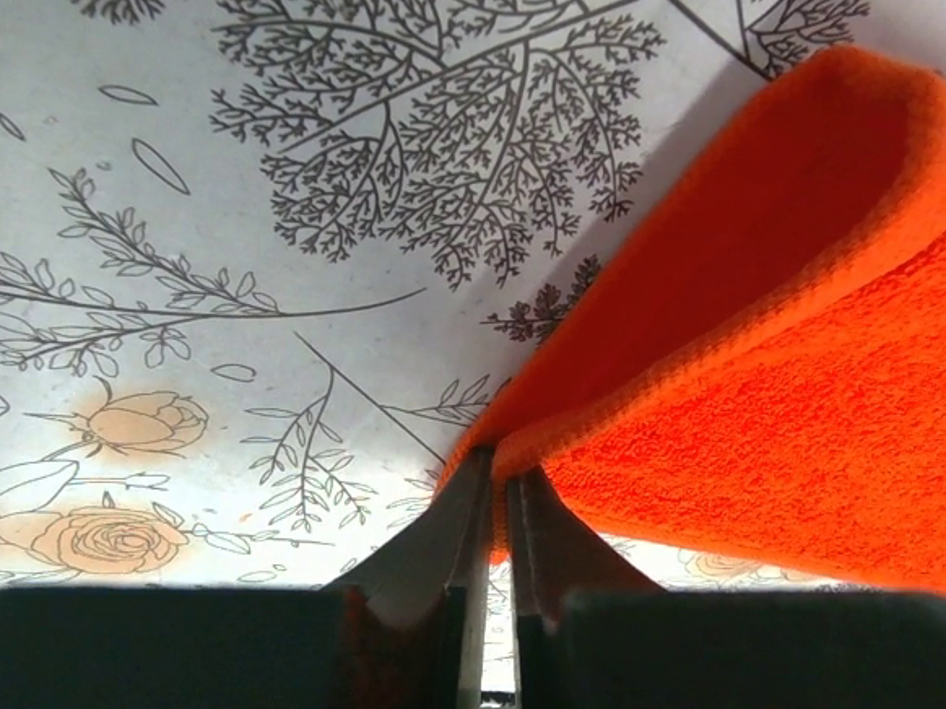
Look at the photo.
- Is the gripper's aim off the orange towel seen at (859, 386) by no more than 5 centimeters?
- No.
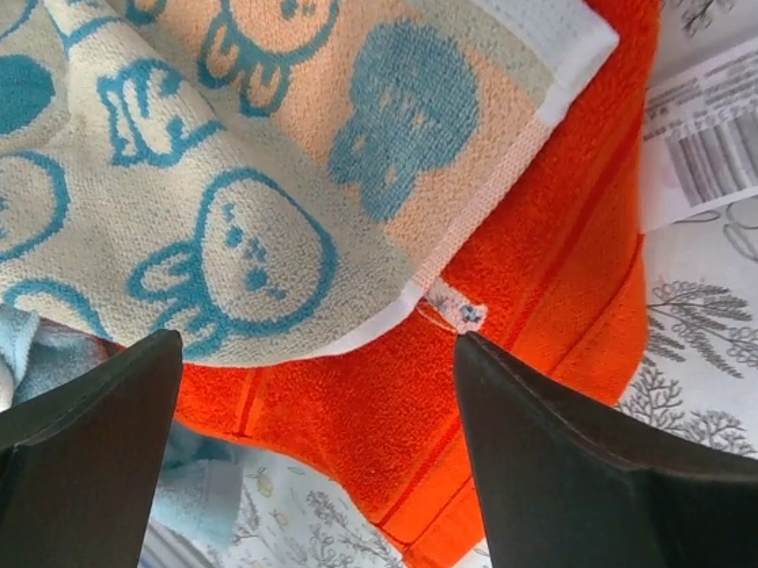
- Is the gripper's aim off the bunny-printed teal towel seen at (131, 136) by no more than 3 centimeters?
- No.
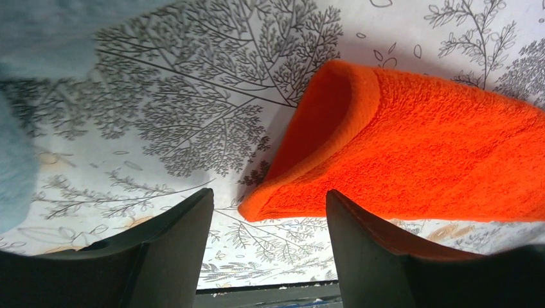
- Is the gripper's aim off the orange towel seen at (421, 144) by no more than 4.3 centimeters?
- No.
